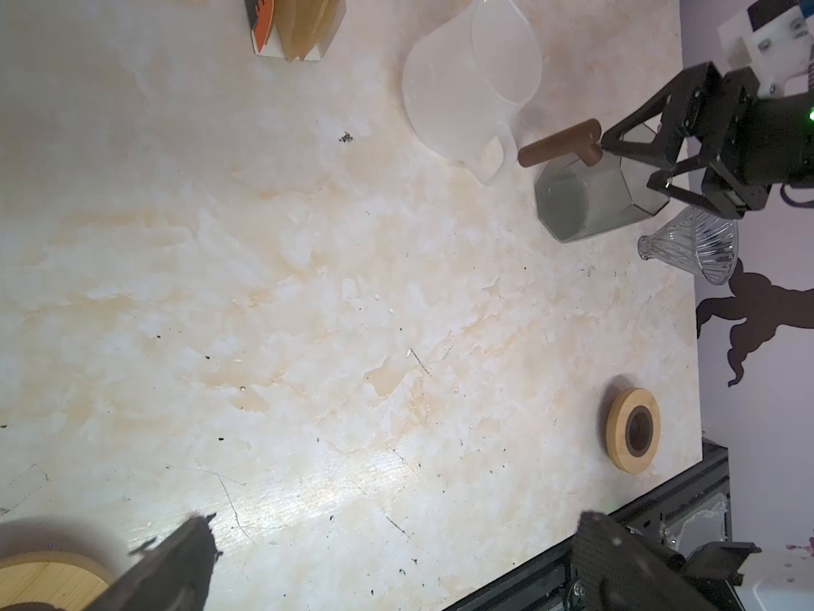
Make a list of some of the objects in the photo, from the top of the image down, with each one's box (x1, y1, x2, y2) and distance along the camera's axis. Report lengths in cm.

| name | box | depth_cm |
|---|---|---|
| frosted plastic pitcher | [402, 0, 541, 184] | 28.9 |
| clear glass container | [536, 125, 669, 242] | 39.7 |
| wooden ring | [605, 389, 661, 474] | 48.9 |

